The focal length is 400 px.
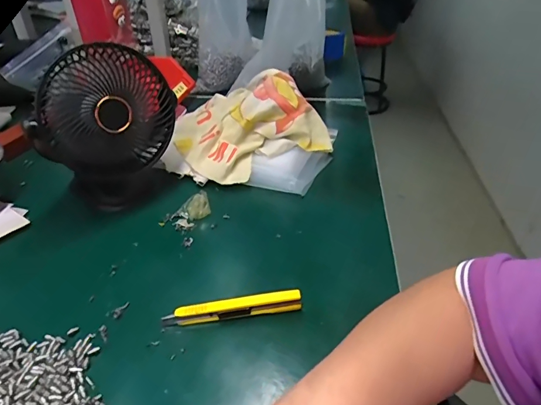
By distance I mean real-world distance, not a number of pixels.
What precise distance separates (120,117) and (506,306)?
40.8 cm

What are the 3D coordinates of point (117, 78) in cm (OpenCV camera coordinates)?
(-17.9, -14.5, 46.5)

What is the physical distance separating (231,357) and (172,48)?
30.23 inches

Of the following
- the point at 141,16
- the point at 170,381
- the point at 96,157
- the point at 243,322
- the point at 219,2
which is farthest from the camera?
the point at 141,16

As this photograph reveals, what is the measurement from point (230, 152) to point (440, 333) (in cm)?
34.7

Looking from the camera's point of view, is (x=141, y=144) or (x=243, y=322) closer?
(x=243, y=322)

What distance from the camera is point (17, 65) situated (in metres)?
0.65

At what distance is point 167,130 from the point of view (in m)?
0.49

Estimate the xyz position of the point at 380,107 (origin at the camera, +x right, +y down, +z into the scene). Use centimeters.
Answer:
(74.8, -64.5, 269.9)

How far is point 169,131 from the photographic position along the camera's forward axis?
48.9 centimetres

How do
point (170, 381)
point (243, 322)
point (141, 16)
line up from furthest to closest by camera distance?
point (141, 16), point (243, 322), point (170, 381)

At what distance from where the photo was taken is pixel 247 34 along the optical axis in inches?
29.34

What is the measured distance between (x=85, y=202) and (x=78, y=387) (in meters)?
0.26

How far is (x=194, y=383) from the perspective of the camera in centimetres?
31.3

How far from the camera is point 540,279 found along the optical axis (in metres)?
0.27

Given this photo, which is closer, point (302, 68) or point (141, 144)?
point (141, 144)

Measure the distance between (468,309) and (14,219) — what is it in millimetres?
494

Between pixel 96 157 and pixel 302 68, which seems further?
pixel 302 68

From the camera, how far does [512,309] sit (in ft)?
0.88

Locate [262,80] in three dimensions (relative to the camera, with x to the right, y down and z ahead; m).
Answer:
(-0.012, -0.179, 0.583)

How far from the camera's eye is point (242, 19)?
28.77 inches

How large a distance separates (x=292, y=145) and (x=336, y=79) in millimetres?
541

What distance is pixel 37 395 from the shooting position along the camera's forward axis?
1.006 feet
